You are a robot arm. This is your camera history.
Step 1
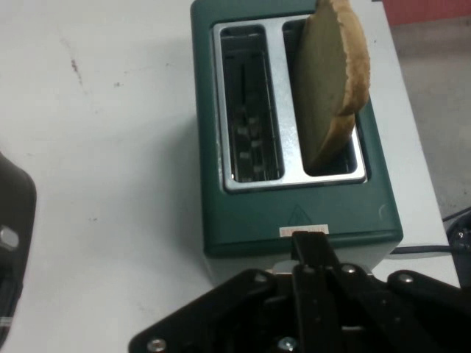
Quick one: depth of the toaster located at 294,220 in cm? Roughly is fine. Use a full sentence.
The distance between the lens and the toaster located at 294,220 is 28 centimeters.
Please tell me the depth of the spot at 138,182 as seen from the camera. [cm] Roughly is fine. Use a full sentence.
The camera's distance to the spot at 138,182 comes out to 48 centimeters.
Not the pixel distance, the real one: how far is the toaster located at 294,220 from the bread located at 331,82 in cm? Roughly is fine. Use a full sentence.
The vector from the toaster located at 294,220 to the bread located at 331,82 has a length of 10 centimeters.
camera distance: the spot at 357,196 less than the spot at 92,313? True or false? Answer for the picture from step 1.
true
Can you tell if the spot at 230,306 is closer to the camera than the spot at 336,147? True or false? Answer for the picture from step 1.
true
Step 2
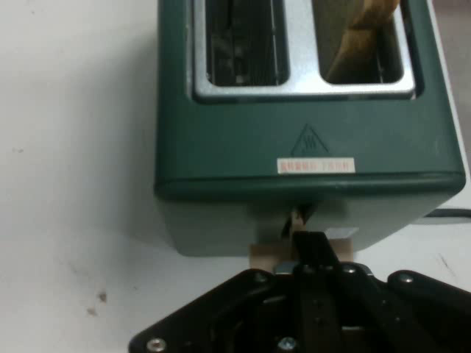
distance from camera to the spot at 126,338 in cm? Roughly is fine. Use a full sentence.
From the viewpoint of this photo, the spot at 126,338 is 31 centimeters away.
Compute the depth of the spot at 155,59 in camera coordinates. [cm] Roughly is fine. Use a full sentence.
Looking through the camera, the spot at 155,59 is about 38 centimeters away.
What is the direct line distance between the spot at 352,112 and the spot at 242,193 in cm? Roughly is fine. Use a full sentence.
The vector from the spot at 352,112 to the spot at 242,193 has a length of 5 centimeters.
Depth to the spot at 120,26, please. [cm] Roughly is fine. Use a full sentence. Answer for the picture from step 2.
The camera is separated from the spot at 120,26 by 39 centimeters.
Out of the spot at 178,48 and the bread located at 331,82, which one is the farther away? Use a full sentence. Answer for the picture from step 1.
Between the spot at 178,48 and the bread located at 331,82, the more distant from the lens is the spot at 178,48.
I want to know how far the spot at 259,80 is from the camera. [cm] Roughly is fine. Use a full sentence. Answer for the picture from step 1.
Relative to the camera, the spot at 259,80 sits at a depth of 40 centimeters.
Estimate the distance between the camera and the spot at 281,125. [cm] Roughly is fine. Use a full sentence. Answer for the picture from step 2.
The spot at 281,125 sits 17 centimeters from the camera.
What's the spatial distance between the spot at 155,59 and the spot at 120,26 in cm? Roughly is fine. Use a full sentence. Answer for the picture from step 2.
The spot at 155,59 and the spot at 120,26 sit about 4 centimeters from each other.
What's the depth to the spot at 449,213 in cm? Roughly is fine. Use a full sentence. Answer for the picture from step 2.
The distance from the camera to the spot at 449,213 is 34 centimeters.
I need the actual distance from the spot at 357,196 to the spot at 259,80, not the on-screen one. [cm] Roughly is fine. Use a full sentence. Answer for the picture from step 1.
The spot at 357,196 and the spot at 259,80 sit about 16 centimeters from each other.
